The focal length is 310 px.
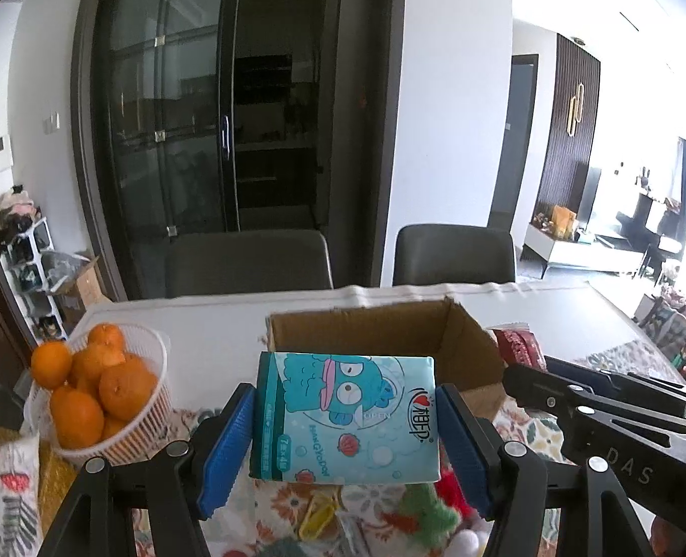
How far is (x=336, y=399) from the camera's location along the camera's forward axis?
0.346ft

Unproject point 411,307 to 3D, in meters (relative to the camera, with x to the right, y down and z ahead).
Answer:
(0.082, 0.035, 0.363)

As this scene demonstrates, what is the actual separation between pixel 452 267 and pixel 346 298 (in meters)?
0.296

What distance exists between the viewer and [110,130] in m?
1.074

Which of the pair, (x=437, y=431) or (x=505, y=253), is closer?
(x=437, y=431)

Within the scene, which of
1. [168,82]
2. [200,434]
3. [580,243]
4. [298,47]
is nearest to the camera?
[200,434]

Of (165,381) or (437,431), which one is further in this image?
(165,381)

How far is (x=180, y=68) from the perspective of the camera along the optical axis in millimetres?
1027

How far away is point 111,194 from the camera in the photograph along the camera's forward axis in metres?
1.228

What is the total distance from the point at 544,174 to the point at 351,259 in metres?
2.008

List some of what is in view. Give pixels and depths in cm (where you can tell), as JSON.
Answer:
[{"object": "open cardboard box", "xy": [470, 350], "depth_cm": 34.1}, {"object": "yellow clip", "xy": [317, 518], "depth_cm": 24.3}, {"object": "patterned bag", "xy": [3, 510]}, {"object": "teal cartoon-print tissue pack", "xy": [344, 417], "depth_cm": 10.1}]

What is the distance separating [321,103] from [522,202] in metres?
2.213

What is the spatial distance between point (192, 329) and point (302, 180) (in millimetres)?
2863

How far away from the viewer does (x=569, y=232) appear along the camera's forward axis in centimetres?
219.1

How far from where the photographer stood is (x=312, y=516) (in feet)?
0.795

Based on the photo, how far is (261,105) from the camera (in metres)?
2.888

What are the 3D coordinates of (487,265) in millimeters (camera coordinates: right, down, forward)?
(384, -41, 760)

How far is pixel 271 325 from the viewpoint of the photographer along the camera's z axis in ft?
1.044
